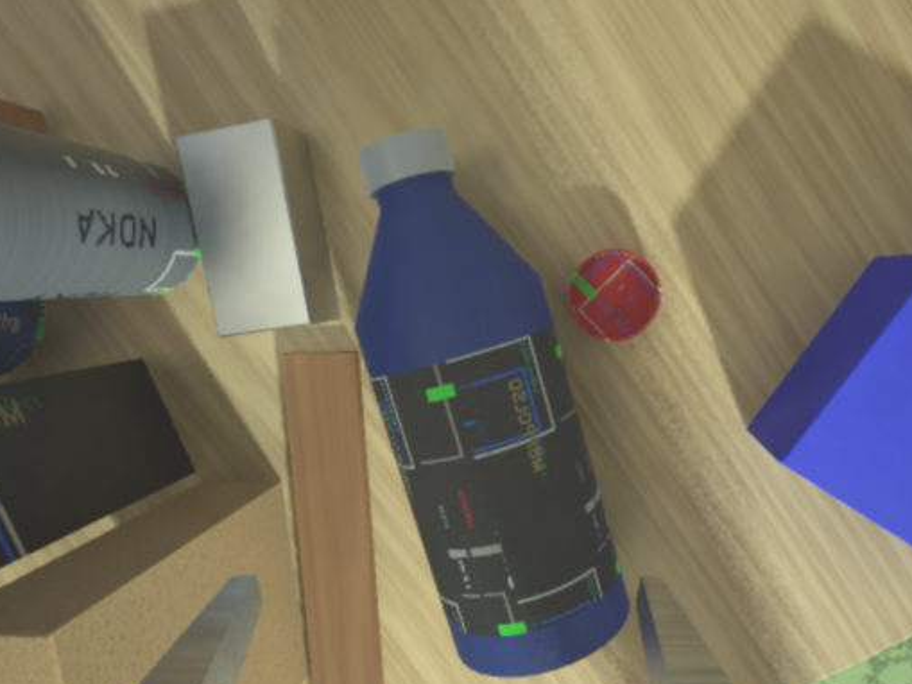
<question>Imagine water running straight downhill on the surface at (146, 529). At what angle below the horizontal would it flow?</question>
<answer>90 deg.</answer>
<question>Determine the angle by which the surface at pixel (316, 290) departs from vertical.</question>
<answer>0 deg.</answer>
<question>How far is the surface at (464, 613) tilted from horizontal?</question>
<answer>34 deg.</answer>
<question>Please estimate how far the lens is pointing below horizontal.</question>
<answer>77 deg.</answer>
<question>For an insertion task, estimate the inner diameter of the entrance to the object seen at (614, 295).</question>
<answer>1.2 in.</answer>
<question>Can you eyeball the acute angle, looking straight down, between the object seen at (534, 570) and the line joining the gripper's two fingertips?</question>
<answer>73 deg.</answer>
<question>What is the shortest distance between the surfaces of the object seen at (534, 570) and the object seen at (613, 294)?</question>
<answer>0.4 in.</answer>
